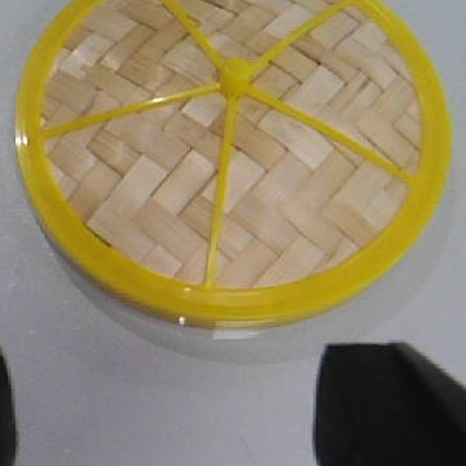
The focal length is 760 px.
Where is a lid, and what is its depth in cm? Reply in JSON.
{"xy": [233, 130], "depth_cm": 36.0}
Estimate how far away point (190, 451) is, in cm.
33.2
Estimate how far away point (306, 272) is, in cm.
34.6
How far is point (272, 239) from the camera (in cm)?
34.8
